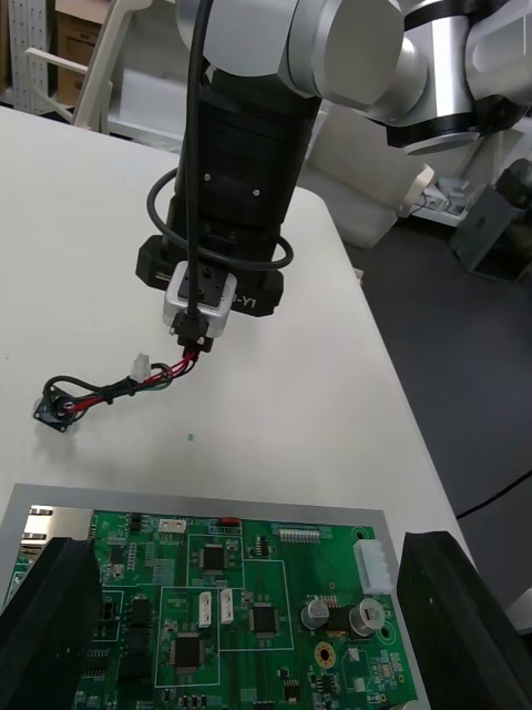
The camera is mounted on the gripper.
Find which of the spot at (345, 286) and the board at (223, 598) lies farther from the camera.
The spot at (345, 286)

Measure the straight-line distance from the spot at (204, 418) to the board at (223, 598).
~28.2cm

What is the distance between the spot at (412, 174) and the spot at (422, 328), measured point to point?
~93.4cm

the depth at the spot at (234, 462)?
~43.3cm

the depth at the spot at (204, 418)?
~46.1cm

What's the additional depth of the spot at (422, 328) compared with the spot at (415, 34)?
~204.6cm

